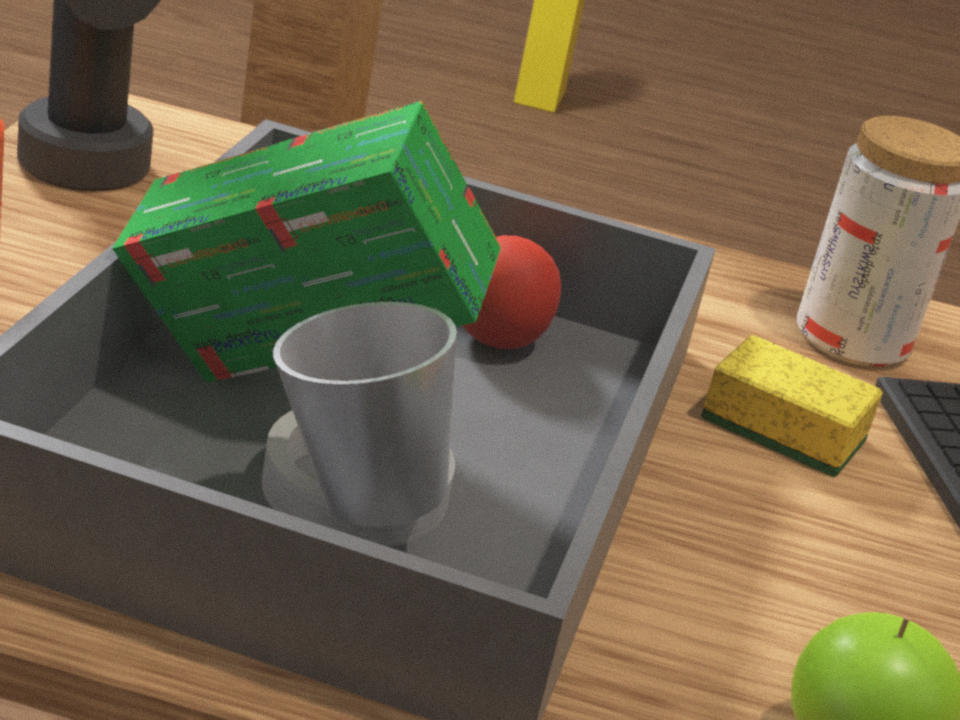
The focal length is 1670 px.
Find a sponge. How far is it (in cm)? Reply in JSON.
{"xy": [791, 404], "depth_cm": 96.3}
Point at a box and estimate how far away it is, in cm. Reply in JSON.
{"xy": [308, 238], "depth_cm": 84.2}
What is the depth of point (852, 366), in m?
1.091
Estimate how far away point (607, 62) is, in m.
4.035
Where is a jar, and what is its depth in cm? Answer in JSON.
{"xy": [883, 242], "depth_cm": 104.6}
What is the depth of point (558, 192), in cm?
331.5
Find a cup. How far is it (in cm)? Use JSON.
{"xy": [374, 421], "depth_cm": 75.0}
